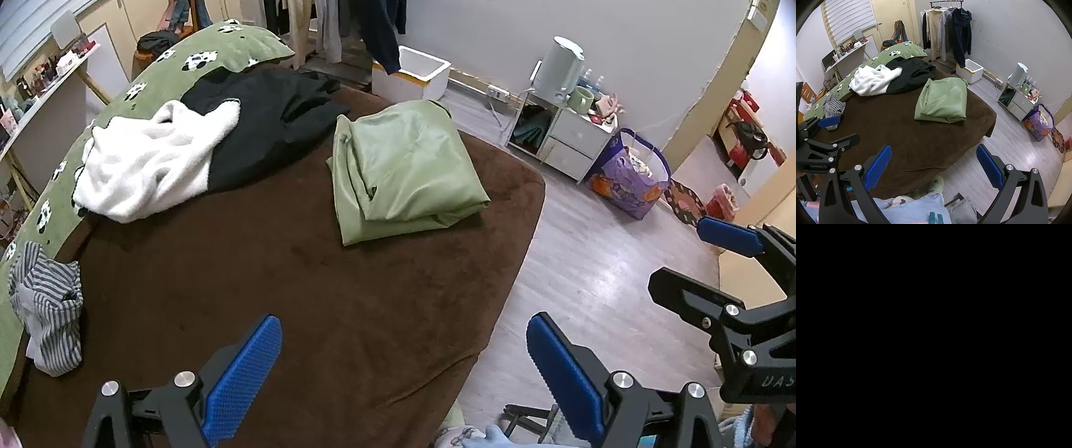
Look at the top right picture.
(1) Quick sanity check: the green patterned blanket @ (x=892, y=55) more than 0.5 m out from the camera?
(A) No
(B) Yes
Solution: B
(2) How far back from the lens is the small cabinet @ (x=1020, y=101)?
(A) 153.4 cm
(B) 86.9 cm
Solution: B
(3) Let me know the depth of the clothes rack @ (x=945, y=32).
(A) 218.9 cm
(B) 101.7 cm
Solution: B
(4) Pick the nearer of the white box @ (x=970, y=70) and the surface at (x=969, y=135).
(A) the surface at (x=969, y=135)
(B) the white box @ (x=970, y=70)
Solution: A
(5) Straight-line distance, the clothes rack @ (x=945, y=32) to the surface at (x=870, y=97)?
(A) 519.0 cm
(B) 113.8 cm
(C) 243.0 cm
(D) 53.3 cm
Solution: B
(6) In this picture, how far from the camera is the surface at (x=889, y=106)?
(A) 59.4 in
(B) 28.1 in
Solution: B
